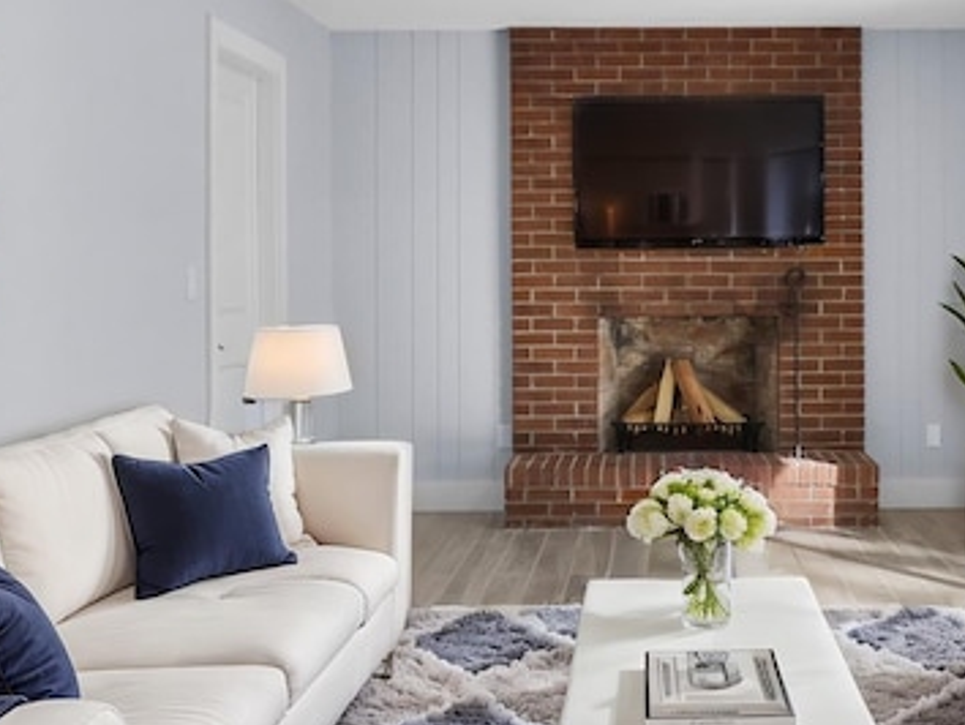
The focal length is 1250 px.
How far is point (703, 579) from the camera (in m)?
3.094
